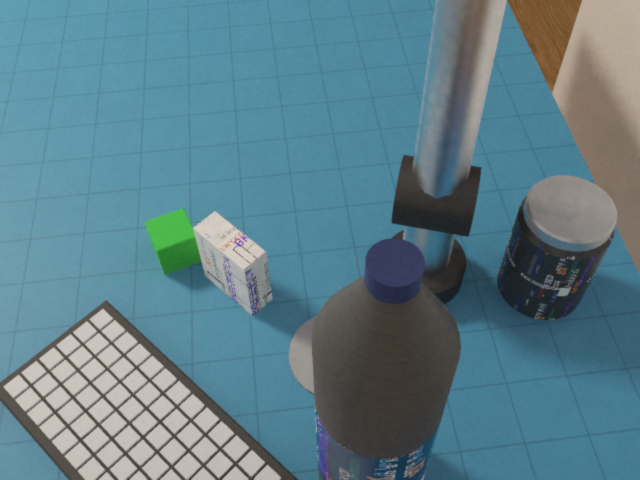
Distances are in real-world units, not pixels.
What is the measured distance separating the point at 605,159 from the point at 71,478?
1.055 meters

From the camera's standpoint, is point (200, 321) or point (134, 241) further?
point (134, 241)

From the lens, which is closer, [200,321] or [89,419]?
[89,419]

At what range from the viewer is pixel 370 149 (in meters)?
0.831

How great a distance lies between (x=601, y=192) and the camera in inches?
24.30

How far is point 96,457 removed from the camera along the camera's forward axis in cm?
59.6

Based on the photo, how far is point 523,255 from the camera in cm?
63.0

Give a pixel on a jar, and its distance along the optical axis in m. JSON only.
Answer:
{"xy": [556, 246], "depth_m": 0.596}

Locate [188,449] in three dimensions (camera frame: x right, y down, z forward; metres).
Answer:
(-0.113, 0.179, 0.599)

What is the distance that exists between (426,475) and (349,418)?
22.0 cm

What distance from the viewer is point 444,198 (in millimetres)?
588

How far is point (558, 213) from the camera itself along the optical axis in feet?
1.981

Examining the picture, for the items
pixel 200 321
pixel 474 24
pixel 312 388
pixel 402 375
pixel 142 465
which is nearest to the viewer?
pixel 402 375

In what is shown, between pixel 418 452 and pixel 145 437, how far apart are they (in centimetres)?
26.3

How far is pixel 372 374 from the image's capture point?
1.243 ft

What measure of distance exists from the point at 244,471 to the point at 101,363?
0.567ft

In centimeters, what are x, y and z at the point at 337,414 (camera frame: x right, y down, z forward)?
(1.0, 10.5, 42.0)

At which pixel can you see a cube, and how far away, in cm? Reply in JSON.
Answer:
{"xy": [173, 240], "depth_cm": 70.0}

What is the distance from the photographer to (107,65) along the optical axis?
933mm
